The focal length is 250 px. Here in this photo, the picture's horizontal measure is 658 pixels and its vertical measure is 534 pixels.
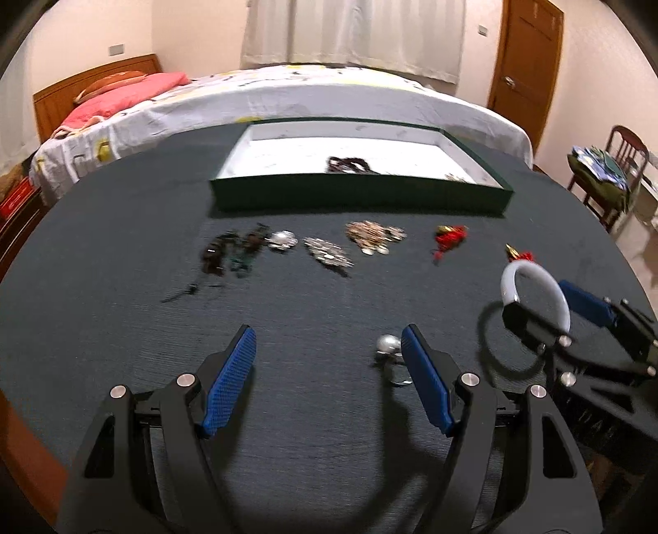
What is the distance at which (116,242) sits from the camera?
19.3 centimetres

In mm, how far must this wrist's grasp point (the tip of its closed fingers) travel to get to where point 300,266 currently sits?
66

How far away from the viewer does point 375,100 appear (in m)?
0.52

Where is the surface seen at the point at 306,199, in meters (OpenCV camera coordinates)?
(-0.021, -0.059, 0.224)

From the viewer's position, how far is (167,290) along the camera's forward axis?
0.16 metres

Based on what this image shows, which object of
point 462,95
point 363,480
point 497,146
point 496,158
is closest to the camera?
point 363,480

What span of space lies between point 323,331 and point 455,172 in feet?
1.00

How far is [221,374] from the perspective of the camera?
7.7 centimetres

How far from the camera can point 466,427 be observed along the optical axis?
52 mm

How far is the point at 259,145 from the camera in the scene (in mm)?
344

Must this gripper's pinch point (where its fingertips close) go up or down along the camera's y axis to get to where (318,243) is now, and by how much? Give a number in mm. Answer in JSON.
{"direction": "up", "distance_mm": 51}

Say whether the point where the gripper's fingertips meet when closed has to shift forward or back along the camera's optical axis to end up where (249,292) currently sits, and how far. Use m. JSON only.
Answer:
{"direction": "forward", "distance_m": 0.034}

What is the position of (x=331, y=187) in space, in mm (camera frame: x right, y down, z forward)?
(2, -69, 217)

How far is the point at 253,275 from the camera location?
0.17 m

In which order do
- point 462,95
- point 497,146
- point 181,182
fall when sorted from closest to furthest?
point 181,182
point 497,146
point 462,95

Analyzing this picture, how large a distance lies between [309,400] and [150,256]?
0.18 metres

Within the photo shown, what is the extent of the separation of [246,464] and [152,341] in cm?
9.7

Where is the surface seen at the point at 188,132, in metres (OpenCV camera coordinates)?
(-0.354, -0.335, 0.501)

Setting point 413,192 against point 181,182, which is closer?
point 413,192

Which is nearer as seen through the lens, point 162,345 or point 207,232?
point 162,345

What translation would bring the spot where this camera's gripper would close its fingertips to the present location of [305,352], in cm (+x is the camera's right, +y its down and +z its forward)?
(-1.3, 1.5, 0.7)

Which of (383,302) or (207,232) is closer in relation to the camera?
(383,302)

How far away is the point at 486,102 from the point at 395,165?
7.320 ft

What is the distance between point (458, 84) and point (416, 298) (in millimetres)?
2243

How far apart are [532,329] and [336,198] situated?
0.19 meters

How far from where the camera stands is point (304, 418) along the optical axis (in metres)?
0.11

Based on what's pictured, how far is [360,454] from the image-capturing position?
9.9cm
